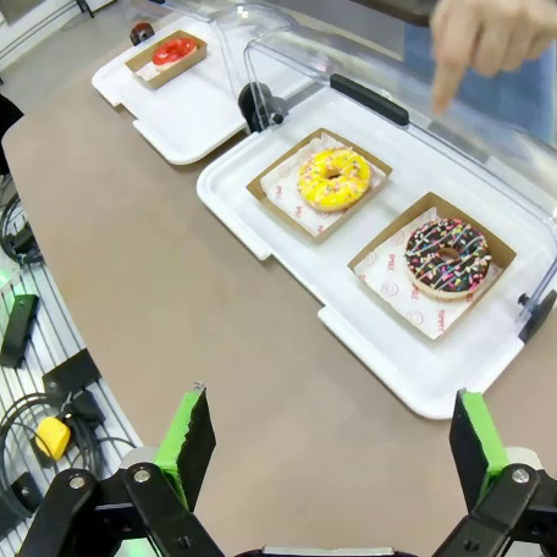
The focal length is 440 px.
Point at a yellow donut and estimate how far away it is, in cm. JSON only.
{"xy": [335, 178], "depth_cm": 53.9}
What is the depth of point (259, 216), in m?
0.563
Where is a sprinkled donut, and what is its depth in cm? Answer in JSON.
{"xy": [446, 254], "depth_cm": 47.1}
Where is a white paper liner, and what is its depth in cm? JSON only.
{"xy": [384, 266], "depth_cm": 50.1}
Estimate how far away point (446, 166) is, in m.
0.557
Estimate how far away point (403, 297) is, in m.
0.479
